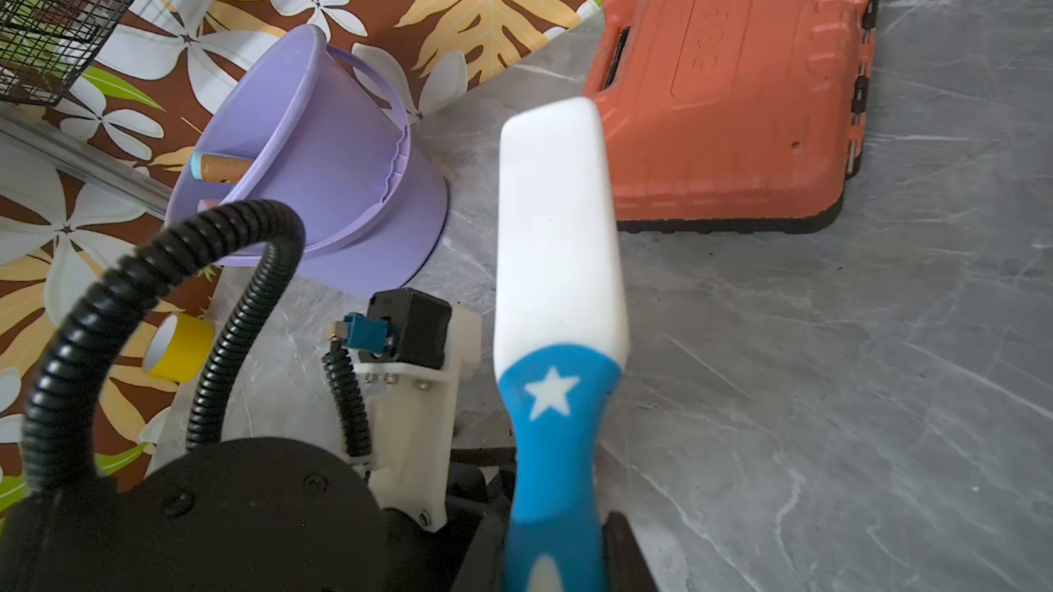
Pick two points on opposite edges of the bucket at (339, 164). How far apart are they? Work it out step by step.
Real span ≈ 24.4 cm
Edges: (214, 115), (446, 204)
Apparent span = sqrt((446 - 214)^2 + (204 - 115)^2) = 248 px
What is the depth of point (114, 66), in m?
0.590
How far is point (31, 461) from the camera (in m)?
0.093
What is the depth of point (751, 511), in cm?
23.8
